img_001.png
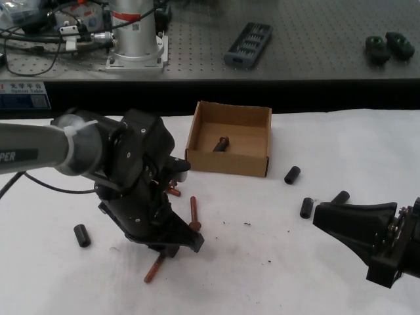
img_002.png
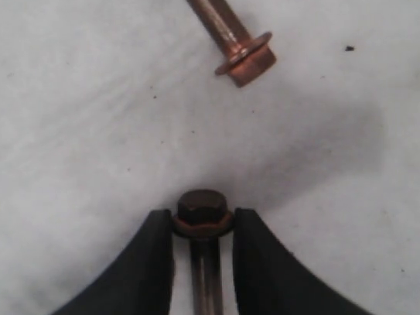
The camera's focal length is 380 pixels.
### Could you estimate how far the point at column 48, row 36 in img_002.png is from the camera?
12.4 cm.

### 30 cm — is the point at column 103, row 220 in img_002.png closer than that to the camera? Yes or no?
Yes.

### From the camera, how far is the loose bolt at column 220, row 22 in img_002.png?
12.1 cm.

